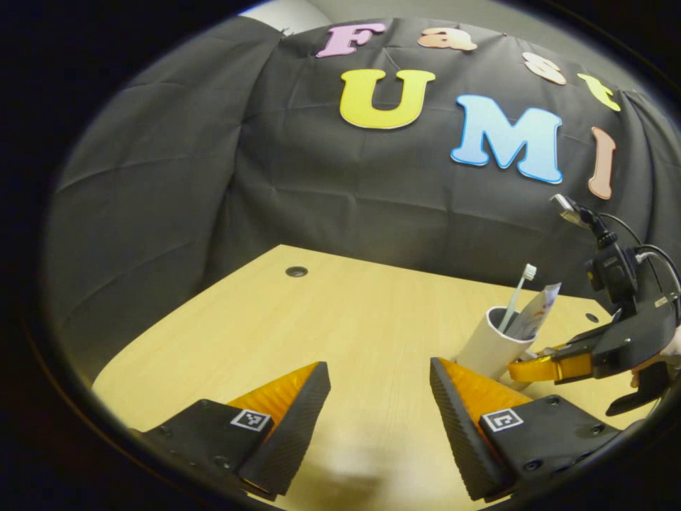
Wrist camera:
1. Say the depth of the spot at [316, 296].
About 0.488 meters.
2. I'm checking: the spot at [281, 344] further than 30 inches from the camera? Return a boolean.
False
